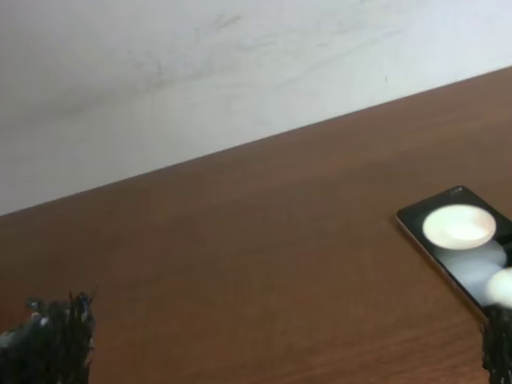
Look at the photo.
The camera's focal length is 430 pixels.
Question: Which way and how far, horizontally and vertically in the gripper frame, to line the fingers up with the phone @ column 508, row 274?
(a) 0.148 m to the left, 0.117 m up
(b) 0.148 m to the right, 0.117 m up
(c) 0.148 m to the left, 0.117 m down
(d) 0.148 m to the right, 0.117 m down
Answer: (d)

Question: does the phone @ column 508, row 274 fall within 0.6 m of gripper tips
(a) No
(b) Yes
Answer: (b)

